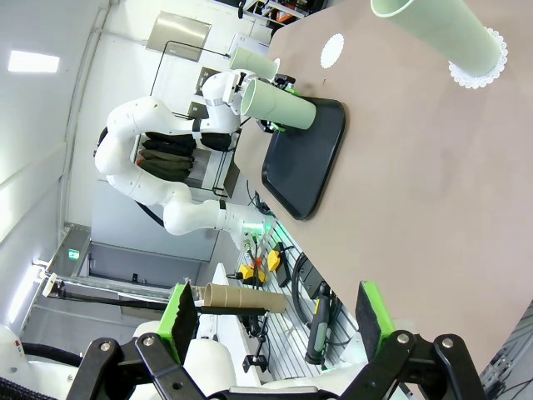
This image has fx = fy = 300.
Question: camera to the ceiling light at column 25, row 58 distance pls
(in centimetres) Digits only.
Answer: 176.9

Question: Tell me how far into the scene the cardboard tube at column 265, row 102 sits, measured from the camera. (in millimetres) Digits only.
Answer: 608

